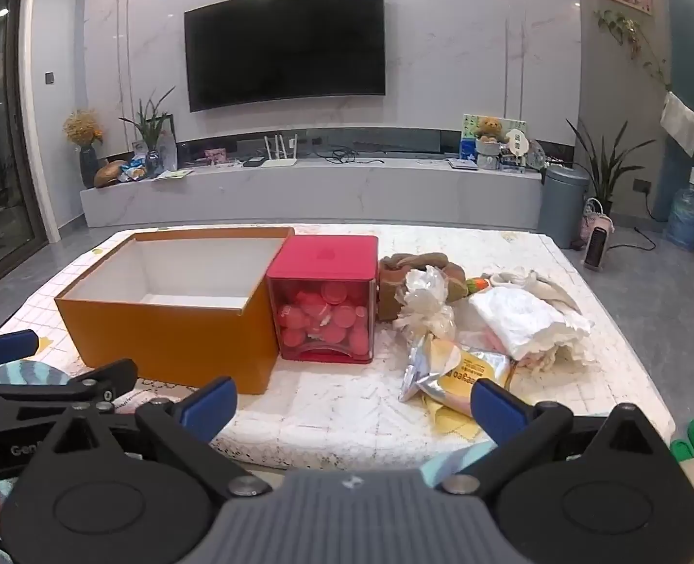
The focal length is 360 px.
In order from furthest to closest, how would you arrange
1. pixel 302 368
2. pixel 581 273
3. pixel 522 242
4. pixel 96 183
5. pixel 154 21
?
1. pixel 96 183
2. pixel 154 21
3. pixel 581 273
4. pixel 522 242
5. pixel 302 368

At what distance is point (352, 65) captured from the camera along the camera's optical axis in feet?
5.376

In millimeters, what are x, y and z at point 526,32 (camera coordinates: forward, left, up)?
(1440, -949, 1362)

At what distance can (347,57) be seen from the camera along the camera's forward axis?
1.615 m

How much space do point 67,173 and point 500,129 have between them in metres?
2.876

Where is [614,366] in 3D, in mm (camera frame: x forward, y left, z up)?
(371, -349, -108)

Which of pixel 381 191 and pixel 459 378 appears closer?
pixel 459 378

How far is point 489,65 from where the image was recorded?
158.7 centimetres

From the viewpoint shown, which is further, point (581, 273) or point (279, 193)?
point (279, 193)

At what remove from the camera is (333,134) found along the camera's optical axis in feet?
6.409

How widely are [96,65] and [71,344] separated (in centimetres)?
245.2

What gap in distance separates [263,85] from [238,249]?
5.352ft

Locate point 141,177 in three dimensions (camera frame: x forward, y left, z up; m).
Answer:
(2.019, 1.336, 0.686)

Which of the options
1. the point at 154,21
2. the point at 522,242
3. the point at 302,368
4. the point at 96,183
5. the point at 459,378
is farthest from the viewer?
the point at 96,183

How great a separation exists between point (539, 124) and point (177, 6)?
2244 millimetres

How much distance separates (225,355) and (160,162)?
2183 mm

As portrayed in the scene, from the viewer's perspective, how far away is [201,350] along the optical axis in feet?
1.128

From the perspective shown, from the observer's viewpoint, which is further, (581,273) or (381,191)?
(381,191)

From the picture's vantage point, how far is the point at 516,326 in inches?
13.65

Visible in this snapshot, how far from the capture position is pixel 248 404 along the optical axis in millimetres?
361

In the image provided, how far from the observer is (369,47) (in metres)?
1.575

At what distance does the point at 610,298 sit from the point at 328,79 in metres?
1.695

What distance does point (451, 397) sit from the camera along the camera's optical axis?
32.9cm
